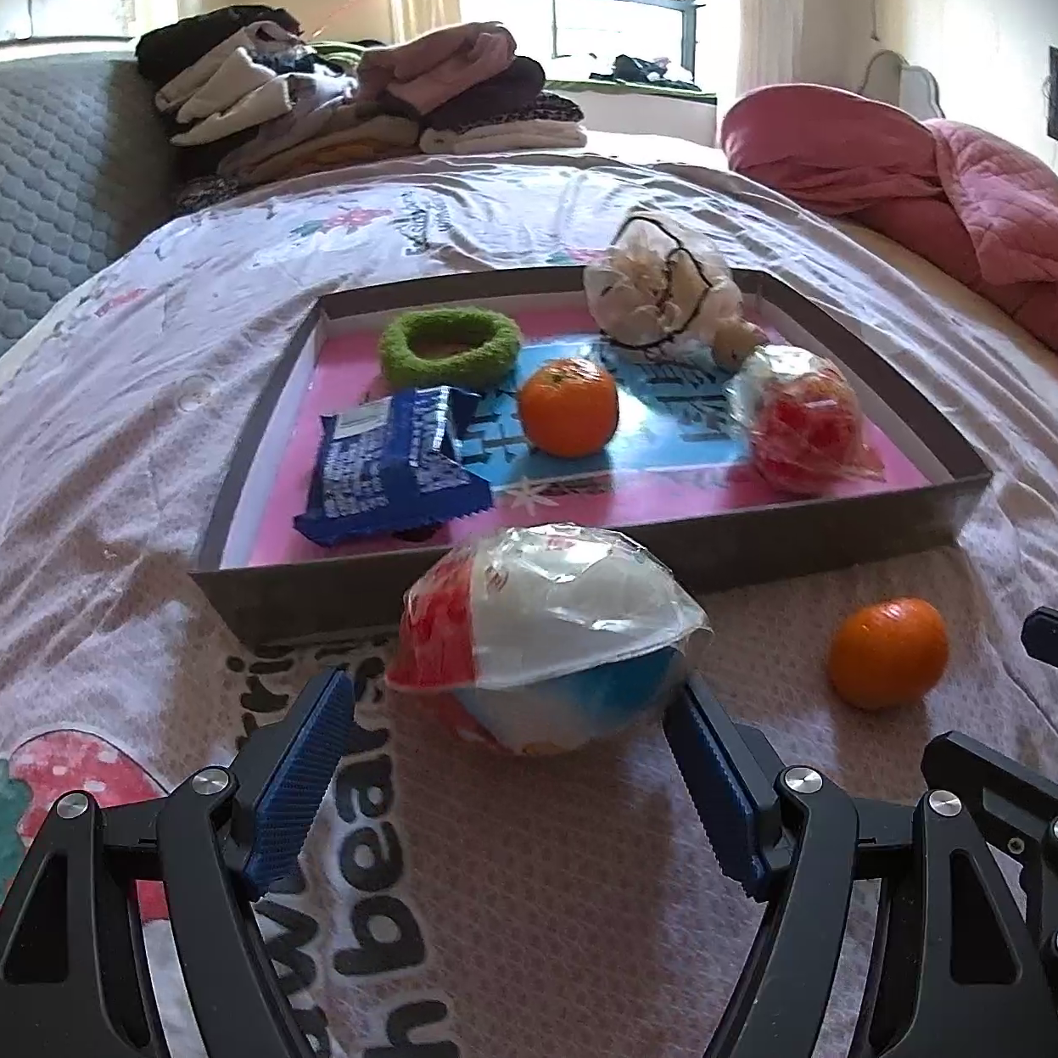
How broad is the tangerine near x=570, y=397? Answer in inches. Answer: 1.5
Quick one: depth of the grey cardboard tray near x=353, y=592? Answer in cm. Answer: 14.2
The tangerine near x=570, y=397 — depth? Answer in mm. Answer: 185
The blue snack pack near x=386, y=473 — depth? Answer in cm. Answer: 16.5
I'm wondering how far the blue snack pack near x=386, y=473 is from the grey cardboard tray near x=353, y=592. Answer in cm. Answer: 4.3
